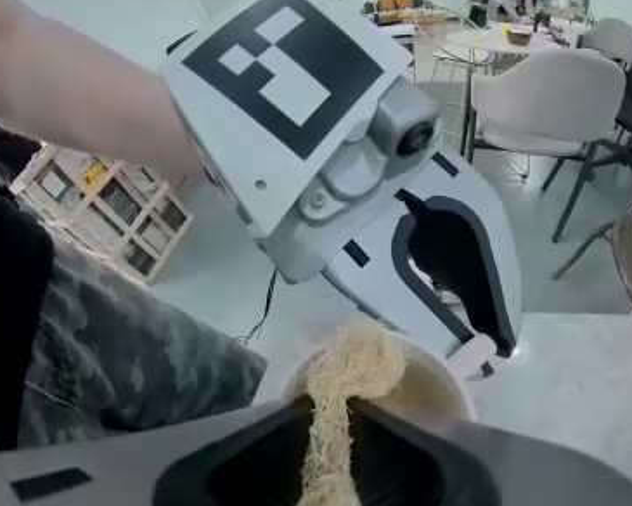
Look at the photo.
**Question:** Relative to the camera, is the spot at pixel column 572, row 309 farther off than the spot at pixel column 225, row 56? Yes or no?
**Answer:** Yes.

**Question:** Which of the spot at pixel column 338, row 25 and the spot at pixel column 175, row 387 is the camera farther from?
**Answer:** The spot at pixel column 175, row 387.

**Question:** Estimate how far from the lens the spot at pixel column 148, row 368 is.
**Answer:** 266 millimeters.

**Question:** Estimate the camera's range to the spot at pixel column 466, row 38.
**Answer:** 803 millimeters.

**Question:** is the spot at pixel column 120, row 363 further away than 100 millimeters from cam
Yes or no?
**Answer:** Yes.

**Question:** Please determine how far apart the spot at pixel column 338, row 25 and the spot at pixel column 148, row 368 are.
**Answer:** 357 millimeters.

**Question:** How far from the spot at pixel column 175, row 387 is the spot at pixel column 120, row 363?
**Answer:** 86 millimeters.

